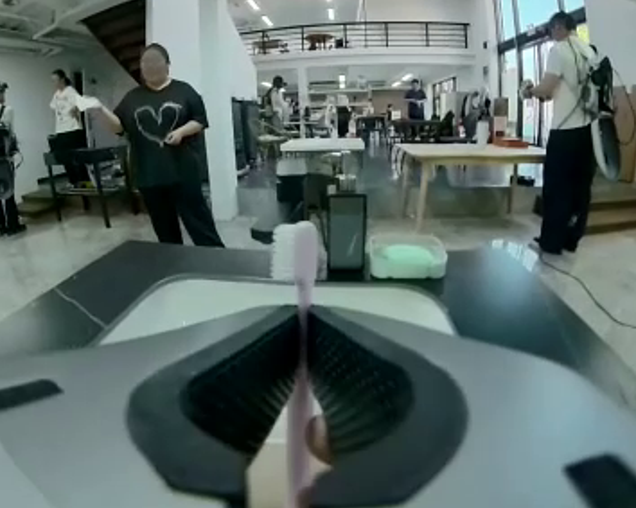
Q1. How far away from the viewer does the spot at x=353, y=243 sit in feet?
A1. ~1.1 feet

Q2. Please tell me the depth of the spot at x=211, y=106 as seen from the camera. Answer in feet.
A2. ~5.7 feet

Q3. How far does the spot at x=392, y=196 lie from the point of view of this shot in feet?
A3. ~6.6 feet

